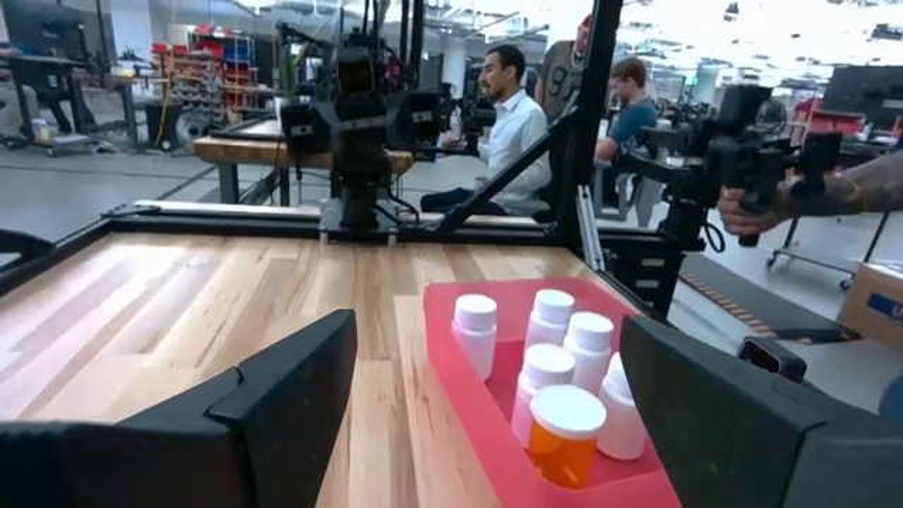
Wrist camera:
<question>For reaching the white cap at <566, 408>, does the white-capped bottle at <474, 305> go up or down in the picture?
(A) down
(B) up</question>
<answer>A</answer>
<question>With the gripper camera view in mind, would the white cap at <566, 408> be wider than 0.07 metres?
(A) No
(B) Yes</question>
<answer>A</answer>
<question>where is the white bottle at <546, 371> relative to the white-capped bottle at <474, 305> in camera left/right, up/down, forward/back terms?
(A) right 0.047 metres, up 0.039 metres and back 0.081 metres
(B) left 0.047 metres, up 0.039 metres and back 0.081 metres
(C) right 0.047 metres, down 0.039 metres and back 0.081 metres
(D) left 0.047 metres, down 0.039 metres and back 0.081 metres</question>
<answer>C</answer>
